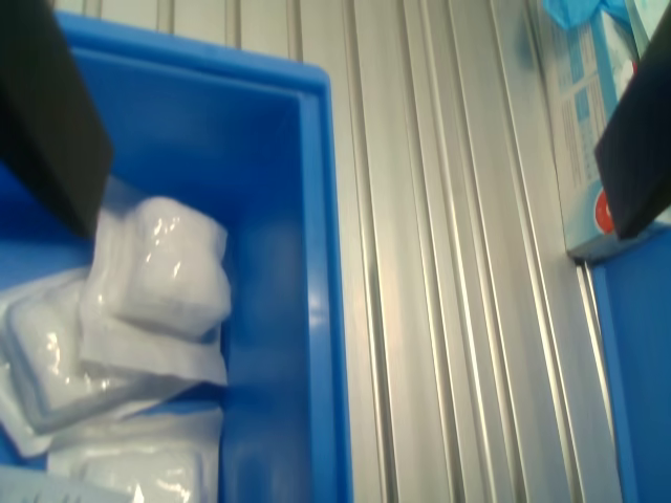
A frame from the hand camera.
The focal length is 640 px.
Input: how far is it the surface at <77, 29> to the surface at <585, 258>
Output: Approximately 351 mm
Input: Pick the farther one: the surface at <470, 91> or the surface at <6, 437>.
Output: The surface at <470, 91>
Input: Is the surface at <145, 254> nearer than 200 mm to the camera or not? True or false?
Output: False
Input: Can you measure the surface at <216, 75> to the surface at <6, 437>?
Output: Approximately 171 mm
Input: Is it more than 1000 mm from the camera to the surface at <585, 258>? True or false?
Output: False
